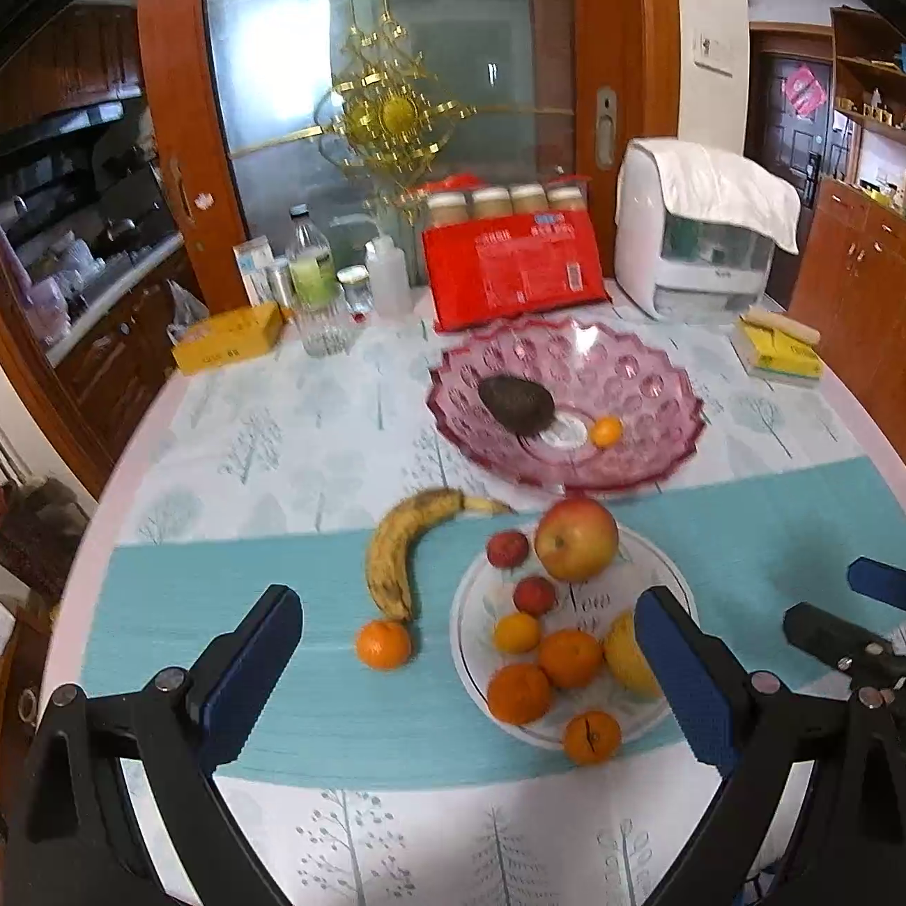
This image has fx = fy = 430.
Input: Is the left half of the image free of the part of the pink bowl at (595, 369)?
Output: yes
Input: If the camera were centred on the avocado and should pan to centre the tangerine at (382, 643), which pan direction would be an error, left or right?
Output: right
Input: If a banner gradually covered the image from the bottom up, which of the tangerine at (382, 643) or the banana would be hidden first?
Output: the tangerine
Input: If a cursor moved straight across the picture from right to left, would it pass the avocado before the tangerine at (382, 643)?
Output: yes
